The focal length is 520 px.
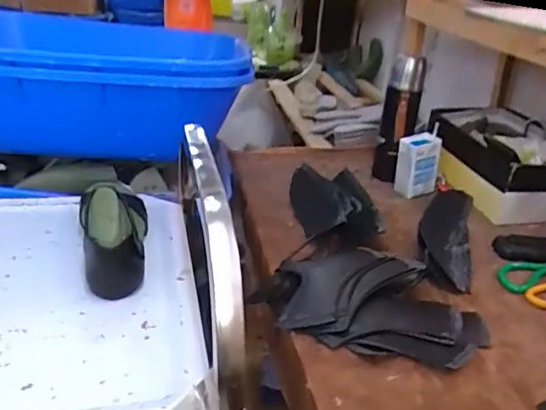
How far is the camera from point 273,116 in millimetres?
1670

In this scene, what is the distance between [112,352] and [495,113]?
2.994 ft

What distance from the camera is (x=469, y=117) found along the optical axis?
1083 mm

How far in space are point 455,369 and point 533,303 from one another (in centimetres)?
19.3

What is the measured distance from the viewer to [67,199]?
76.2cm

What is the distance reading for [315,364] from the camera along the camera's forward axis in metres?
0.561

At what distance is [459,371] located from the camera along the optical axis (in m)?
0.566

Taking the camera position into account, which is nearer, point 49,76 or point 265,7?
point 49,76

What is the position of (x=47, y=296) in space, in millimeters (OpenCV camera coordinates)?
(-253, 102, 583)

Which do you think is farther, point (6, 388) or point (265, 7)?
point (265, 7)

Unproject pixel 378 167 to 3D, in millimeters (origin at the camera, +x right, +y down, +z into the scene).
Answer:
(200, -72, 989)

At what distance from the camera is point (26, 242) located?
679 millimetres

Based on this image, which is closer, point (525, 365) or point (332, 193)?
point (525, 365)

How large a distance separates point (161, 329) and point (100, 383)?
88 millimetres

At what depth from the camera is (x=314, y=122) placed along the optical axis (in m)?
1.265

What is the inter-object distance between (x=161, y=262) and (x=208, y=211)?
18.1cm

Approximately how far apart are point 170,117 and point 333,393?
523 millimetres

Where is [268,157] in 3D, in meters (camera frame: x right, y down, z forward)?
(-0.009, -0.098, 1.072)

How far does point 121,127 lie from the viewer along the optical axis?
882 mm

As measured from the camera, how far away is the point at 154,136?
927 millimetres

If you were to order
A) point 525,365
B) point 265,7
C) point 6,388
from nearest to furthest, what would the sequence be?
point 6,388 → point 525,365 → point 265,7

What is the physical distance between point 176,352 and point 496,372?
347 millimetres

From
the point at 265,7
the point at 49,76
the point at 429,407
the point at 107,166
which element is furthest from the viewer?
the point at 265,7
